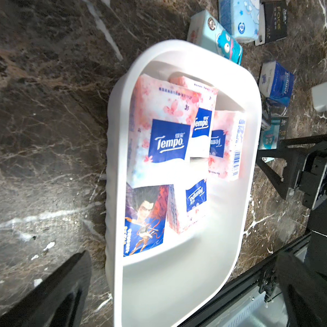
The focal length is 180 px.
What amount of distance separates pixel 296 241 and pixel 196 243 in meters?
0.546

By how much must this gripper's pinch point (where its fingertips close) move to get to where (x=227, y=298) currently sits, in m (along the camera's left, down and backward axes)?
(-0.124, 0.219, -0.283)

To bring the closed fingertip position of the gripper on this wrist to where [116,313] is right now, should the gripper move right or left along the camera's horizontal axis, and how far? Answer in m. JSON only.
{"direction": "left", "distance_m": 0.046}

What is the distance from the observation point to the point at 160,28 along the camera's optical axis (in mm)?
178

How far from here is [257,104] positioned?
182 mm

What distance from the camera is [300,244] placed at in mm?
611

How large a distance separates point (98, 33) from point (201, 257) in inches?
10.08

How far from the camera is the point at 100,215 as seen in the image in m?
0.191

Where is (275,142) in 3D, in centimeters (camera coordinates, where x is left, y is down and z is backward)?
(-19.8, -3.4, -29.8)

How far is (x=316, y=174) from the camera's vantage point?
19.1 centimetres

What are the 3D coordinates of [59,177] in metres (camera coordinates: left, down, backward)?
(0.084, 0.010, -0.164)

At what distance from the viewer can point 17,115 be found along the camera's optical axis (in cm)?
14.2

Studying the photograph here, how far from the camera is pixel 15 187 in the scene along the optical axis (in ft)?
0.496

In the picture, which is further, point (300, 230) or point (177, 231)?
point (300, 230)

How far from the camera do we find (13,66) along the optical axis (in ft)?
0.443

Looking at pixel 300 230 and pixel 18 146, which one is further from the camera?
pixel 300 230

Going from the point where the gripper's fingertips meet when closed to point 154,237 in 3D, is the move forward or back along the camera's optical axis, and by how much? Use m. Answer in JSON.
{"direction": "forward", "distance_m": 0.093}

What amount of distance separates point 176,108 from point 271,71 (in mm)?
224

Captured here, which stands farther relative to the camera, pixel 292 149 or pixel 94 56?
pixel 292 149

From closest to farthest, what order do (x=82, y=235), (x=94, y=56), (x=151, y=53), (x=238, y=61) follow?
(x=151, y=53) < (x=94, y=56) < (x=82, y=235) < (x=238, y=61)

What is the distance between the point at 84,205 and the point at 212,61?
0.534ft

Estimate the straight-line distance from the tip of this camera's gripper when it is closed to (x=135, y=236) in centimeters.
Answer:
8.8

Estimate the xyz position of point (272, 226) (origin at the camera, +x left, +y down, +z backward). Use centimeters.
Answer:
(-27.7, 15.0, -43.8)

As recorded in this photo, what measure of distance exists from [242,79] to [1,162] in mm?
204

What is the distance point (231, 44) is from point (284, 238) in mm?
546

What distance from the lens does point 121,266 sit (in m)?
0.135

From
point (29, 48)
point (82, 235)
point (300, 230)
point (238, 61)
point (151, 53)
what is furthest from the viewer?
point (300, 230)
